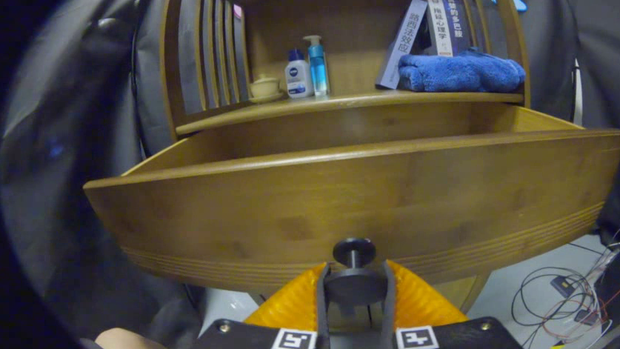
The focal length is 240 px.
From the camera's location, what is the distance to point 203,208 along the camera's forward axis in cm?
16.0

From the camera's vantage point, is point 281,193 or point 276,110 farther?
point 276,110

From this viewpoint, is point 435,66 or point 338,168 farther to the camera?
point 435,66

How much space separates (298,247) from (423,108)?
1.158 ft

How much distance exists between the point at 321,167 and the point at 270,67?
1.976 feet

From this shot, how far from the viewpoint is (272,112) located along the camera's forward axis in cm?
31.2

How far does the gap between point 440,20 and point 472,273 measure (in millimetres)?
510

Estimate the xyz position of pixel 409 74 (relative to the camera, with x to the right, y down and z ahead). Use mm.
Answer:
(131, -161, 289)

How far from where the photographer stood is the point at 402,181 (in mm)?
129

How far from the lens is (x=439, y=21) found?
0.342 meters

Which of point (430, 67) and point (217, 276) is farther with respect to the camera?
point (430, 67)

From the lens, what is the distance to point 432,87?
0.257 meters

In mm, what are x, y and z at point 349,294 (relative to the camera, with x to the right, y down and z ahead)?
(17, 71, 111)

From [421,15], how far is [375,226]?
1.603 feet

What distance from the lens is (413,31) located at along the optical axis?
0.369 m

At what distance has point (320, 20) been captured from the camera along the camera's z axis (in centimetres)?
53.6

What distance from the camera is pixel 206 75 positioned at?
453 millimetres

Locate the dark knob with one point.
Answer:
(354, 270)
